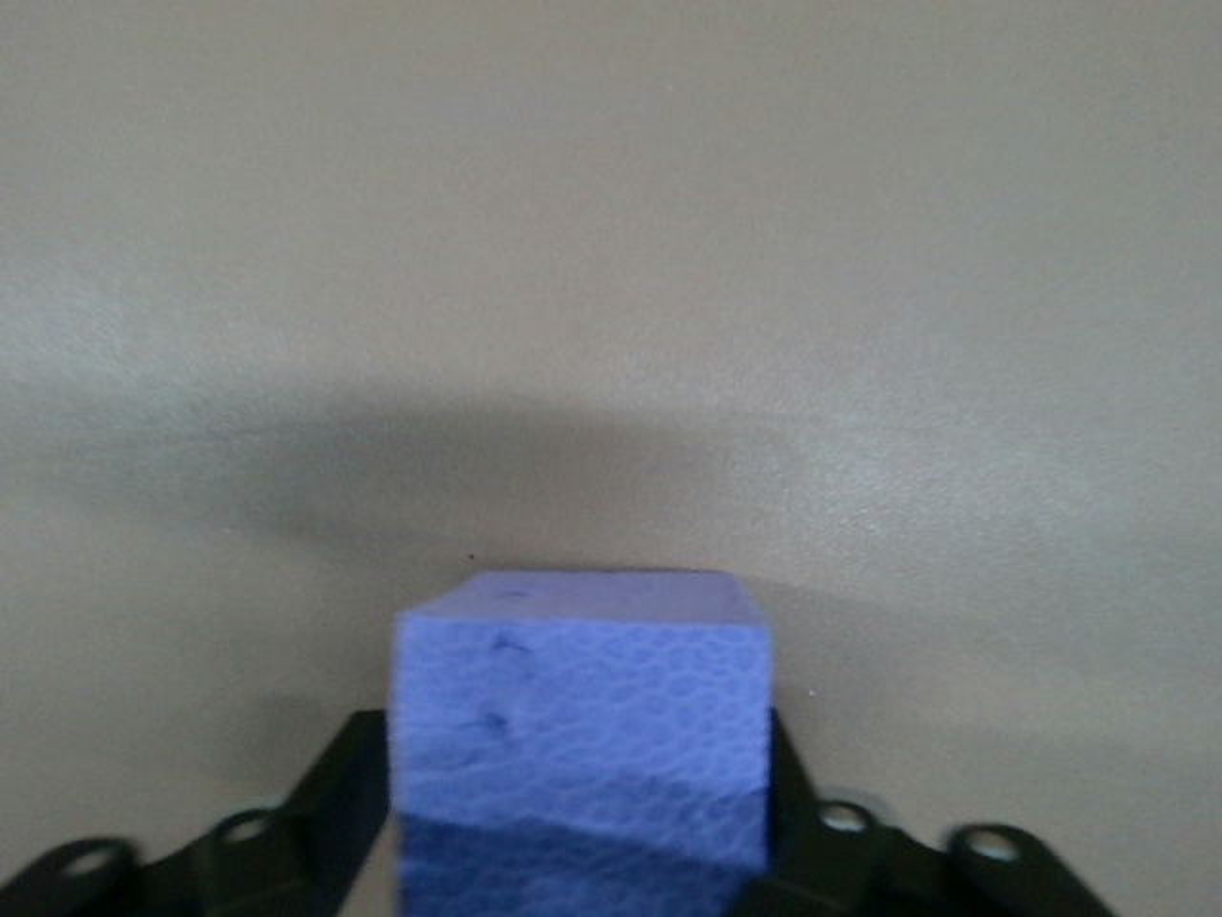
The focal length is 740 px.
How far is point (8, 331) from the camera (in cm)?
18.2
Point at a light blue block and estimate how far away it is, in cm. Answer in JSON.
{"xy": [579, 715], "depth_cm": 11.1}
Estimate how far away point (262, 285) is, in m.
0.180
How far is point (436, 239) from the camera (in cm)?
17.8
